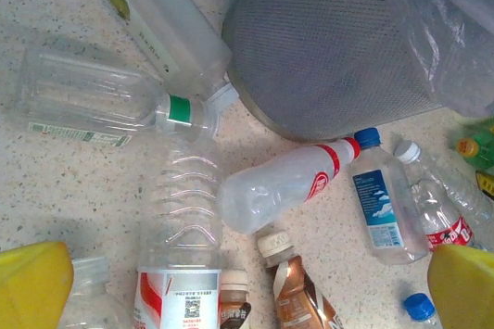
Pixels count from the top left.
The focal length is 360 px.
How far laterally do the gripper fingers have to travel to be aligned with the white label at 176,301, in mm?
Roughly 50 mm to the left for the white label at 176,301.
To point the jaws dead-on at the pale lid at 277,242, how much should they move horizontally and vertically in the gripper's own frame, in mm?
In the gripper's own frame, pointing the fingers straight at the pale lid at 277,242 calls for a shift of 28 mm to the right and 180 mm down.
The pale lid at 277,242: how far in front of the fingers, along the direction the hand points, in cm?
It's 19.2 cm.
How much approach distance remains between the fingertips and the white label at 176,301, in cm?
10.2 cm more.
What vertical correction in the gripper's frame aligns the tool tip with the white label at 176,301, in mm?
The gripper's vertical error to the white label at 176,301, expressed in its own frame, is 150 mm down.
